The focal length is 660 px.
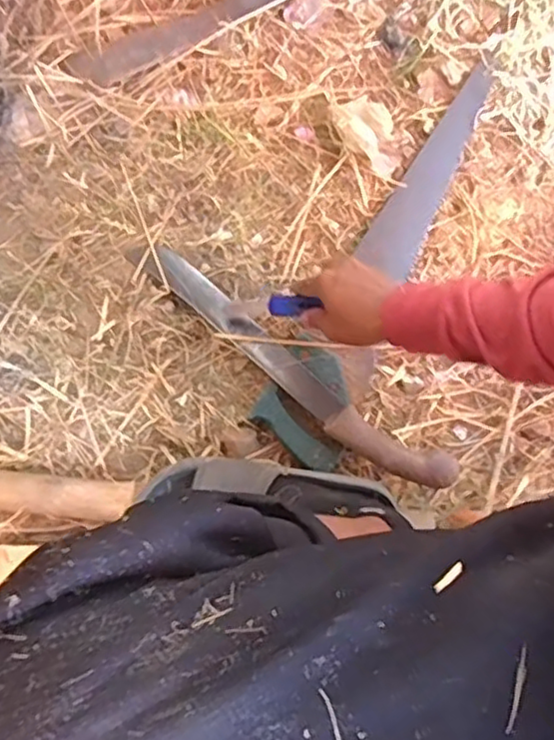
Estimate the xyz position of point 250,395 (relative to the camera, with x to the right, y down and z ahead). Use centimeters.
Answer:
(-2.9, 2.8, 72.0)

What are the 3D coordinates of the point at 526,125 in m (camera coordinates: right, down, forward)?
(0.283, -0.278, 0.740)

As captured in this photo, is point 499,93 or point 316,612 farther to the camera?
point 499,93

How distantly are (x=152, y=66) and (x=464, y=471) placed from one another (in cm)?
60.2

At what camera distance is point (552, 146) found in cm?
74.7

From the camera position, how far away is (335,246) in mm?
733

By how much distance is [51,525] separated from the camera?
0.70 meters

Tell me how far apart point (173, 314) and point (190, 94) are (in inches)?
10.58

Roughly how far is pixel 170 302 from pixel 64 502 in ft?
0.77

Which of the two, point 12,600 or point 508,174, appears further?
point 508,174

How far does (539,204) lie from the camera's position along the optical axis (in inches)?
29.41

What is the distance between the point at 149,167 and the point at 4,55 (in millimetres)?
262

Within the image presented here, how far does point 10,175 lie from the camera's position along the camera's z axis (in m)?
0.78

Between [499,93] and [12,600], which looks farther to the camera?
[499,93]

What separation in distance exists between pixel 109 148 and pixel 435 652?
0.68m

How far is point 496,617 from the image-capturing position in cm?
29.5

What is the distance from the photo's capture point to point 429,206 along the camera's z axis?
738mm

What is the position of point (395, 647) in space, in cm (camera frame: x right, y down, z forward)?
(4.7, 10.9, 26.7)

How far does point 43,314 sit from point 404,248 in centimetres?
40.9

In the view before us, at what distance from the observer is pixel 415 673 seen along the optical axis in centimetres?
26.5

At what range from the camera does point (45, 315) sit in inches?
28.27
